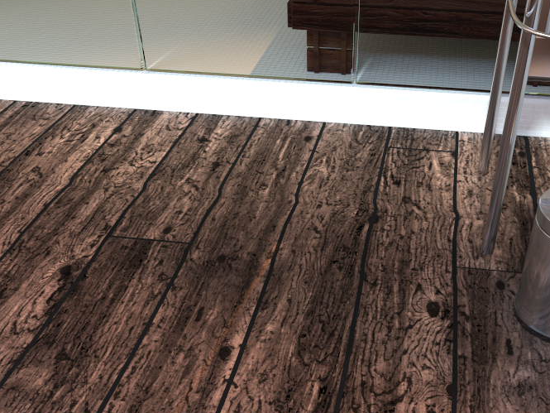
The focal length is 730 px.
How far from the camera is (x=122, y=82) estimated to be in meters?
2.45

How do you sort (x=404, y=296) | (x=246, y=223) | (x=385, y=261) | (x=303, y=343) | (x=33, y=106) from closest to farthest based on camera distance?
(x=303, y=343) → (x=404, y=296) → (x=385, y=261) → (x=246, y=223) → (x=33, y=106)

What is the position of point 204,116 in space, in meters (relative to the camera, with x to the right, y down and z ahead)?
(-0.23, -0.30, 2.44)

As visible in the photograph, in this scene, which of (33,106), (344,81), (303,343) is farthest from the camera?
(33,106)

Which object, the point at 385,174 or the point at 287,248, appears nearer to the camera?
the point at 287,248

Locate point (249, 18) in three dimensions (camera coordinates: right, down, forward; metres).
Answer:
(-0.08, -0.57, 2.26)

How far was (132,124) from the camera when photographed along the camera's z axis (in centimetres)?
240

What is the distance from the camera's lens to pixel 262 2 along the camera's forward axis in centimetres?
222

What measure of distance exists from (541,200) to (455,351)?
348mm

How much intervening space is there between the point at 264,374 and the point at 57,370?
40 cm

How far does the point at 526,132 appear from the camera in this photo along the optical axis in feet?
7.38

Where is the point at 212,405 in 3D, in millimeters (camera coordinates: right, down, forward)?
(-116, 370, 1372)

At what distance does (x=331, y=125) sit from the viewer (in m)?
2.36

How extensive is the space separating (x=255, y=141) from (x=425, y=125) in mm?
541

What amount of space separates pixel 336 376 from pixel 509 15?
958mm

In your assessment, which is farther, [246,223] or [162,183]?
[162,183]

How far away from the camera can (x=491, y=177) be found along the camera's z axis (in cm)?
204

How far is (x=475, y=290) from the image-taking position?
1.62 m

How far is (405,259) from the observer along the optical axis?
1725 mm

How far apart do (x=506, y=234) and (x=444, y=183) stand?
0.28 m

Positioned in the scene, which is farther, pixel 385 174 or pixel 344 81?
pixel 344 81

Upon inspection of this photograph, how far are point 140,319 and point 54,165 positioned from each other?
30.4 inches

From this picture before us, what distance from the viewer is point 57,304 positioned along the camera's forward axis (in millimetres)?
1633
